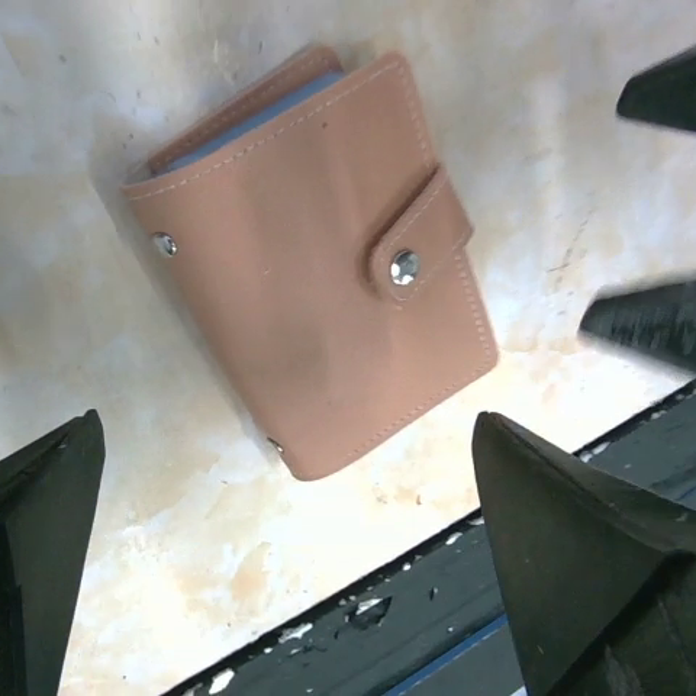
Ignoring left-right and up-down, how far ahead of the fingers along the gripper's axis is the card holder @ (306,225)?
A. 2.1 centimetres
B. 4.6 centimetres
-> B
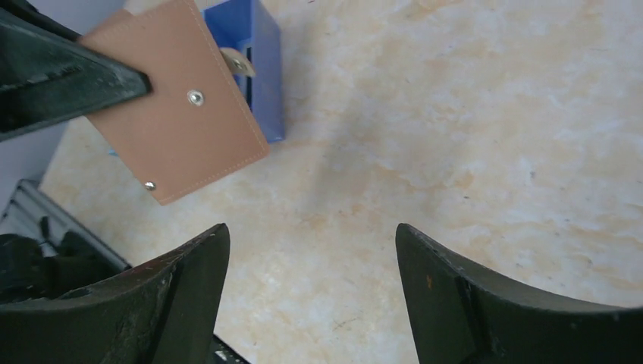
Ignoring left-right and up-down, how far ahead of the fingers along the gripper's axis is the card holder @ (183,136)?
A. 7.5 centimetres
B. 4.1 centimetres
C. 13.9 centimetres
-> A
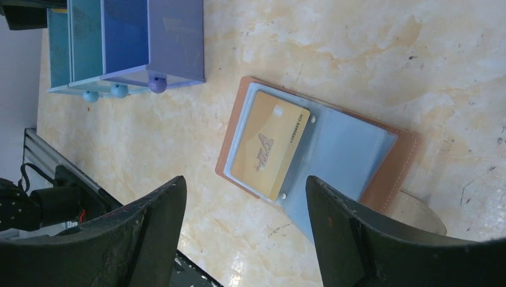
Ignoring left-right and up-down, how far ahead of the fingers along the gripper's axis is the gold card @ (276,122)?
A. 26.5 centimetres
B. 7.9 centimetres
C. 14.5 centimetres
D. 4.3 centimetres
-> B
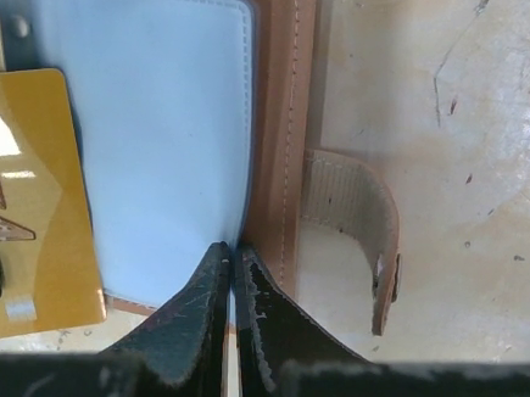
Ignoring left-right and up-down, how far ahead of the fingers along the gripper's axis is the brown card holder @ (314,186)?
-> 0.7 centimetres
